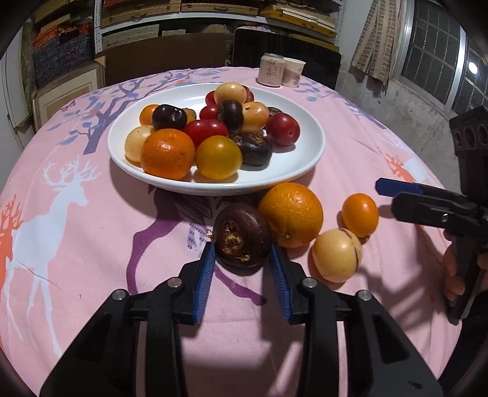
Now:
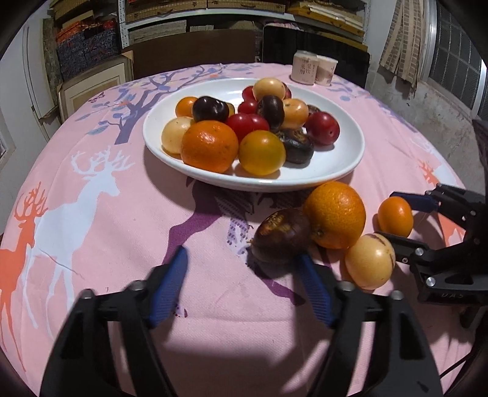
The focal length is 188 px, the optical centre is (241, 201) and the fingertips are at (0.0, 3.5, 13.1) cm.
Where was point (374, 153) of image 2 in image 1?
[339, 151]
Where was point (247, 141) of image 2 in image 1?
[202, 147]
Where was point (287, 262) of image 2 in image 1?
[247, 264]
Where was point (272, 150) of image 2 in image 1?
[227, 154]
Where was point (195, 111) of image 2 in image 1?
[154, 120]
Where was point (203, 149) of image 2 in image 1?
[159, 157]
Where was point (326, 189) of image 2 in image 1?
[280, 190]
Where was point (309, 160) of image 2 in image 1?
[268, 162]
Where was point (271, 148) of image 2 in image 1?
[225, 153]
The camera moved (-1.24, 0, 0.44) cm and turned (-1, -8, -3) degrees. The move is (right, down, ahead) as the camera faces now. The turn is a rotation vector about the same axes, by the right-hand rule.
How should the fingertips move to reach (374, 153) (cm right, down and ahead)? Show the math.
Same point in image 1: (339, 151)
Lens distortion: too large to triangulate
Estimated depth ≈ 21.1 cm
Right of the camera ≈ 18.8 cm
Down from the camera ≈ -6.7 cm
Offset = (right, down, depth) − fingertips = (18.8, -6.7, 21.1) − (0.0, 3.5, 13.1) = (18.8, -10.2, 8.0) cm
Between the fingers? no
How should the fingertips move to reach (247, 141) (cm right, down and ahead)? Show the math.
Same point in image 1: (202, 147)
Lens distortion: too large to triangulate
Estimated depth ≈ 13.9 cm
Right of the camera ≈ 0.4 cm
Down from the camera ≈ -4.6 cm
Offset = (right, down, depth) − fingertips = (0.4, -4.6, 13.9) − (0.0, 3.5, 13.1) = (0.4, -8.1, 0.8) cm
Between the fingers? no
